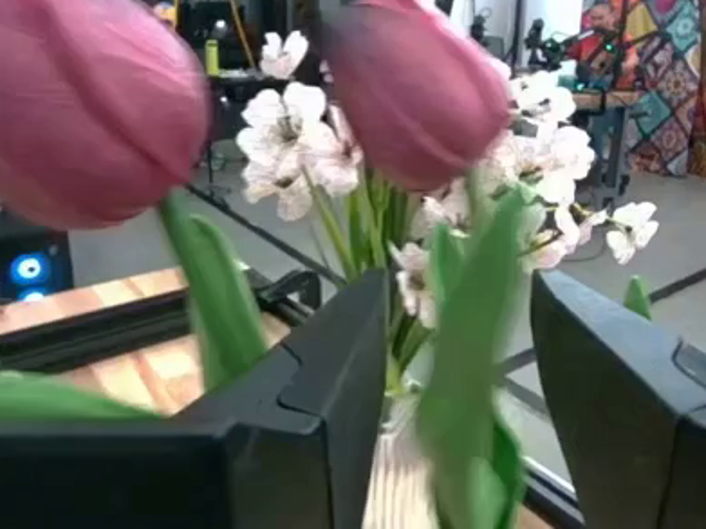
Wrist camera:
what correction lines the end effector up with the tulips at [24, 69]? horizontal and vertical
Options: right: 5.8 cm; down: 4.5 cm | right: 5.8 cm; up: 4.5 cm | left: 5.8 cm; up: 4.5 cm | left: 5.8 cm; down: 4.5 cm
left: 5.8 cm; up: 4.5 cm
